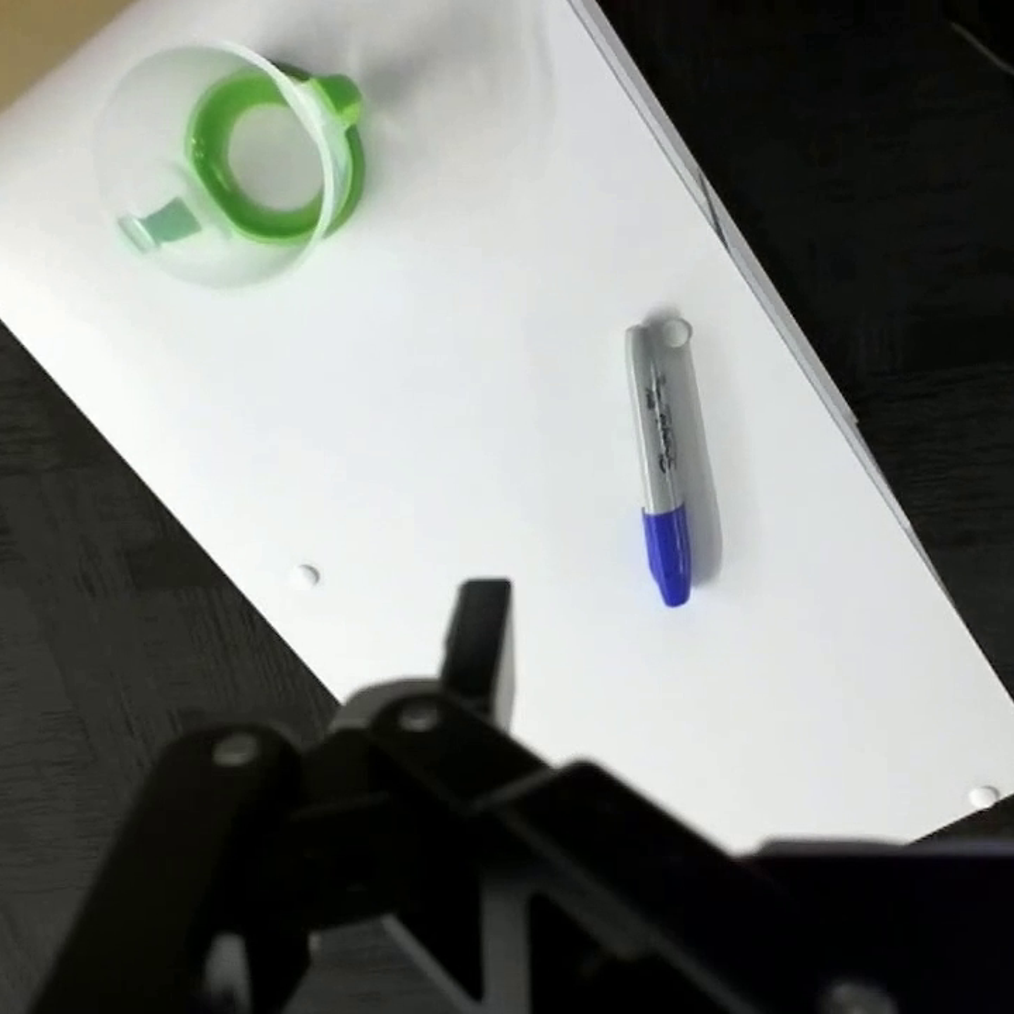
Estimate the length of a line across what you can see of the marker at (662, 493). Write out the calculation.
Actual span ≈ 13.2 cm
Edges: (646, 327), (673, 606)
Apparent span = sqrt((673 - 646)^2 + (606 - 327)^2) = 280 px
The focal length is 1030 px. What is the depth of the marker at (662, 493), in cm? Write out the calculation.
Depth = focal length * actual span / apparent span = 1030 * 13.2 / 280 = 48.6 cm
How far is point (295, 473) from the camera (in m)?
0.503
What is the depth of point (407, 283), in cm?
46.5
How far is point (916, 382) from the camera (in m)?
1.061
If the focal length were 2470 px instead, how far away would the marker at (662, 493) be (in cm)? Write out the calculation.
Depth = focal length * actual span / apparent span = 2470 * 13.2 / 280 = 116.4 cm
